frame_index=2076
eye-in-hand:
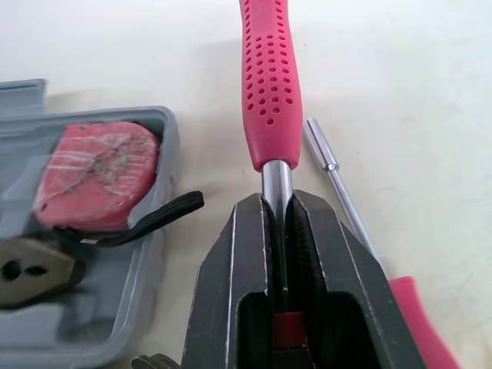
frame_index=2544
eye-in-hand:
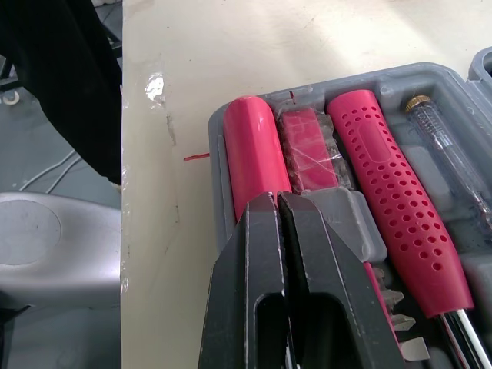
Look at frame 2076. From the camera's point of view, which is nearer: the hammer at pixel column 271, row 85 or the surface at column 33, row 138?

hammer at pixel column 271, row 85

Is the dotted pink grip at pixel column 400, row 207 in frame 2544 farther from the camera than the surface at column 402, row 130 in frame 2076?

no

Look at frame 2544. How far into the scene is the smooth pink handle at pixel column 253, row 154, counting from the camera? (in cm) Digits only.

11.4

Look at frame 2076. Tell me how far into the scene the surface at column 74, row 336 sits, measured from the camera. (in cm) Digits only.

11.2

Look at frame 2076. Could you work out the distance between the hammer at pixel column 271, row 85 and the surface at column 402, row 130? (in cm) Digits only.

9.4

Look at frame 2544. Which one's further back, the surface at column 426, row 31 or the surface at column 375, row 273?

surface at column 426, row 31

